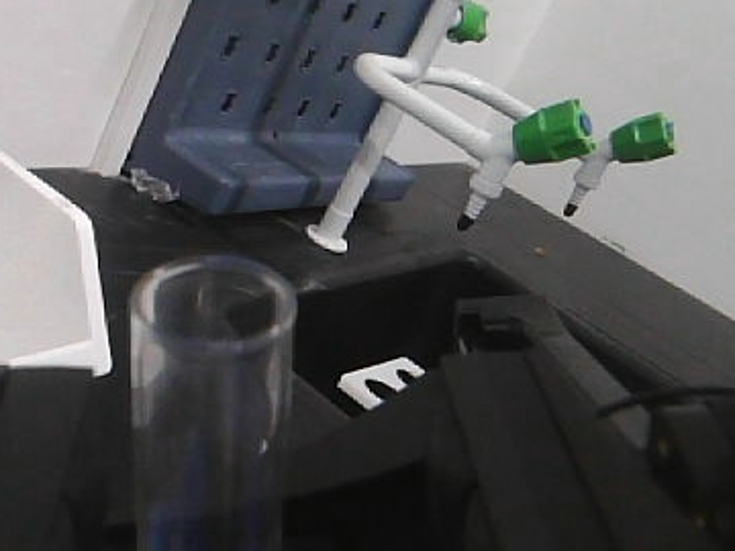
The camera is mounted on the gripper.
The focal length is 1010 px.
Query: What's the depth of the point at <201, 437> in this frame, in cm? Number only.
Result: 11.6
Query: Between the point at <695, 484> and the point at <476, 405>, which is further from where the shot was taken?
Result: point at <695, 484>
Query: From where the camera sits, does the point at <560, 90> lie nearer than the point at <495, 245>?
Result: No.
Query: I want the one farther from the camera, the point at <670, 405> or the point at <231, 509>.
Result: point at <670, 405>
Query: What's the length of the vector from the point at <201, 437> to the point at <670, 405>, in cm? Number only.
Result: 11.9
